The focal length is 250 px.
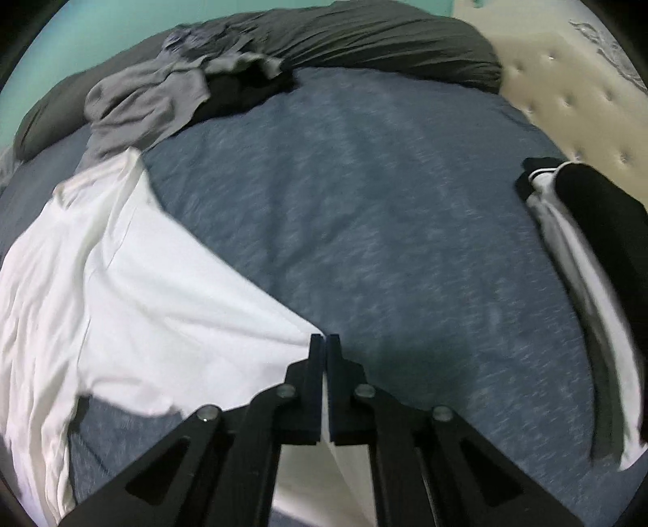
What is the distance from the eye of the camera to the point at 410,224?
0.690 ft

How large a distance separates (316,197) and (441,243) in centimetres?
12.2

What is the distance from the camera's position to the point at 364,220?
0.695ft

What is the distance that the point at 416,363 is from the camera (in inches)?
6.02

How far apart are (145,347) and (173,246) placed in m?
0.09

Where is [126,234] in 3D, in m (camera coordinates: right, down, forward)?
(-0.197, -0.045, 0.189)

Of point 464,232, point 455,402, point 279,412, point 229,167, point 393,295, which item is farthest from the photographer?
point 229,167

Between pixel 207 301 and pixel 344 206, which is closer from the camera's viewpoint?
pixel 207 301

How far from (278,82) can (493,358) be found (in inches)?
19.91

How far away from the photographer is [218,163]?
250mm

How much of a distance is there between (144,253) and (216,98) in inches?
12.11

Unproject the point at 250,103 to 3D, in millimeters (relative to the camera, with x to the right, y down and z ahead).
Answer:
(-120, -292, 326)

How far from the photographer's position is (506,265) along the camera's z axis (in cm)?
18.8

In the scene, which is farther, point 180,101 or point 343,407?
point 180,101

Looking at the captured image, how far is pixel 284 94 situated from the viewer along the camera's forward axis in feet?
1.18

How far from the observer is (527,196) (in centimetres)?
22.1

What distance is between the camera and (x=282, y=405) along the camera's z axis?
72 mm

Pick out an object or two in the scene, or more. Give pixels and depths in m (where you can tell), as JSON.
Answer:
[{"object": "black-and-white garment", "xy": [574, 243]}, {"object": "white shirt", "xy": [121, 284], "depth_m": 0.166}]
